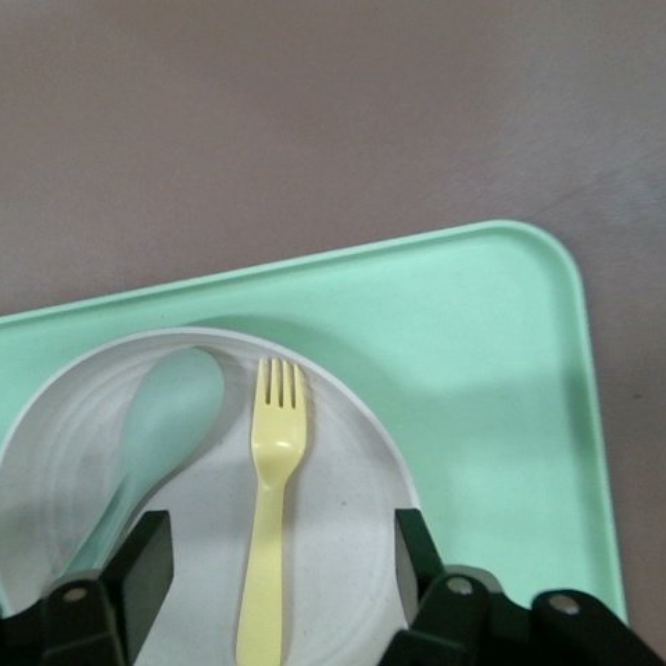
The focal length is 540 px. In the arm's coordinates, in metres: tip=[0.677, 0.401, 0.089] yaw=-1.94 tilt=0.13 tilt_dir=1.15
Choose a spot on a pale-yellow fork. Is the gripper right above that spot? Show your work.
Pale-yellow fork: pixel (275, 486)
Spot straight below the gripper: (316, 443)
Offset right in the image ≈ -0.017 m
Offset up in the image ≈ -0.019 m
Image right, in the arm's axes = (cos(yaw), sin(yaw)) = (cos(-1.94), sin(-1.94)) = (-0.361, -0.933)
Image up, in the arm's axes = (-sin(yaw), cos(yaw)) = (0.933, -0.361)
Move = offset right × image right + offset up × image up = -0.017 × (-0.361, -0.933) + (-0.019) × (0.933, -0.361) = (-0.012, 0.023) m
Target = tip + move = (0.677, 0.401) + (-0.012, 0.023) = (0.665, 0.424) m
Distance to move = √((-0.012)² + 0.023²) = 0.026 m
Lined up (within 0.02 m)? 0.026 ≥ 0.02, so no
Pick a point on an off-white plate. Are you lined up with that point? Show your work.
Off-white plate: pixel (350, 534)
Spot straight below the gripper: (316, 443)
Offset right in the image ≈ 0.016 m
Offset up in the image ≈ -0.044 m
Image right, in the arm's axes = (cos(yaw), sin(yaw)) = (cos(-1.94), sin(-1.94)) = (-0.361, -0.933)
Image up, in the arm's axes = (-sin(yaw), cos(yaw)) = (0.933, -0.361)
Move = offset right × image right + offset up × image up = 0.016 × (-0.361, -0.933) + (-0.044) × (0.933, -0.361) = (-0.047, 0.001) m
Target = tip + move = (0.677, 0.401) + (-0.047, 0.001) = (0.630, 0.402) m
Distance to move = √((-0.047)² + 0.001²) = 0.047 m
Lined up (within 0.02 m)? 0.047 ≥ 0.02, so no
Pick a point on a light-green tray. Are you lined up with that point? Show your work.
Light-green tray: pixel (482, 361)
Spot straight below the gripper: (316, 443)
Offset right in the image ≈ 0.075 m
Offset up in the image ≈ 0.039 m
Image right, in the arm's axes = (cos(yaw), sin(yaw)) = (cos(-1.94), sin(-1.94)) = (-0.361, -0.933)
Image up, in the arm's axes = (-sin(yaw), cos(yaw)) = (0.933, -0.361)
Move = offset right × image right + offset up × image up = 0.075 × (-0.361, -0.933) + 0.039 × (0.933, -0.361) = (0.009, -0.084) m
Target = tip + move = (0.677, 0.401) + (0.009, -0.084) = (0.686, 0.317) m
Distance to move = √(0.009² + (-0.084)²) = 0.084 m
Lined up (within 0.02 m)? 0.084 ≥ 0.02, so no
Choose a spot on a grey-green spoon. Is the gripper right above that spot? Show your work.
Grey-green spoon: pixel (156, 430)
Spot straight below the gripper: (316, 443)
Offset right in the image ≈ -0.066 m
Offset up in the image ≈ 0.012 m
Image right, in the arm's axes = (cos(yaw), sin(yaw)) = (cos(-1.94), sin(-1.94)) = (-0.361, -0.933)
Image up, in the arm's axes = (-sin(yaw), cos(yaw)) = (0.933, -0.361)
Move = offset right × image right + offset up × image up = -0.066 × (-0.361, -0.933) + 0.012 × (0.933, -0.361) = (0.035, 0.057) m
Target = tip + move = (0.677, 0.401) + (0.035, 0.057) = (0.712, 0.458) m
Distance to move = √(0.035² + 0.057²) = 0.067 m
Lined up (within 0.02 m)? 0.067 ≥ 0.02, so no
